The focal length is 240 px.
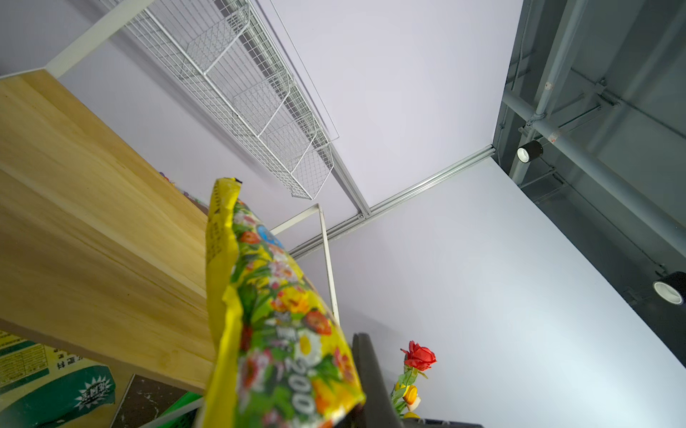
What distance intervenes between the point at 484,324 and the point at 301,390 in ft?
2.876

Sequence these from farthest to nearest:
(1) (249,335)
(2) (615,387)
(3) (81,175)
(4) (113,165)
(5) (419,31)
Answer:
(2) (615,387), (5) (419,31), (4) (113,165), (3) (81,175), (1) (249,335)

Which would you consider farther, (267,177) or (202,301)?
(267,177)

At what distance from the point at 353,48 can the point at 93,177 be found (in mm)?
503

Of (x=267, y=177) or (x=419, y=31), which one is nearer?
(x=419, y=31)

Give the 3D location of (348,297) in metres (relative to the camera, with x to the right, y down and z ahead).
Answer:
(0.008, 0.307, 0.908)

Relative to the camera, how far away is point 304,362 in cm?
6.2

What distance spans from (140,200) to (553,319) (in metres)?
1.000

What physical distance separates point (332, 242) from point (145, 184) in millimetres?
775

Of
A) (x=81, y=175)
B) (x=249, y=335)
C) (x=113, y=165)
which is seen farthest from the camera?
(x=113, y=165)

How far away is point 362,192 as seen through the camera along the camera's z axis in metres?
0.900

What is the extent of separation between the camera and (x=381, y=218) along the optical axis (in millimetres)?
1000

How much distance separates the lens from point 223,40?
0.467 meters

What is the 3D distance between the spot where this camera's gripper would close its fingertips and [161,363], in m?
0.226

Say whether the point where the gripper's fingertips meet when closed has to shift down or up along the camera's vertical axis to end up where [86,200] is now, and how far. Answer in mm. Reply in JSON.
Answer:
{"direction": "up", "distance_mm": 60}

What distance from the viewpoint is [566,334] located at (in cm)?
68.9

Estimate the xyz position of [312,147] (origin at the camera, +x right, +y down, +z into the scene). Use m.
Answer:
(-0.098, -0.176, 0.706)

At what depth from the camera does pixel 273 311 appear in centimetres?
6.9

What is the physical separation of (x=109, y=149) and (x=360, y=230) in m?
0.820

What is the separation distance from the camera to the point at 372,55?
556 millimetres

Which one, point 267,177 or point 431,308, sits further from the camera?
point 431,308

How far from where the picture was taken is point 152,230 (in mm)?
268

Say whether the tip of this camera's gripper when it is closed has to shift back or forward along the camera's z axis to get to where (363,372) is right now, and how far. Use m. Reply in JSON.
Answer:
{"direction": "back", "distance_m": 0.024}

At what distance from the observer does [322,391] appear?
5.9 cm

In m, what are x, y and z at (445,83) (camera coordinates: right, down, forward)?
(0.280, -0.336, 0.678)

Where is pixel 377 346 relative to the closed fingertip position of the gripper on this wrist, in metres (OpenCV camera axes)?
(0.106, 0.380, 0.722)

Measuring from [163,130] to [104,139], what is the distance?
1.109 feet
